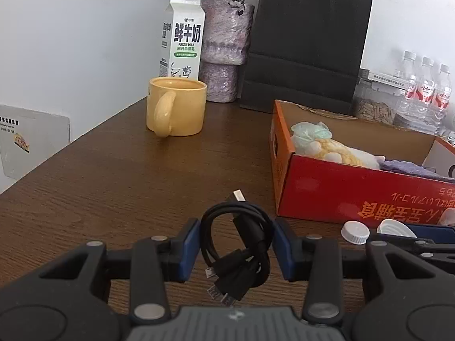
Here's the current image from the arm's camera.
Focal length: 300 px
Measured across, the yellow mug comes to 0.091m.
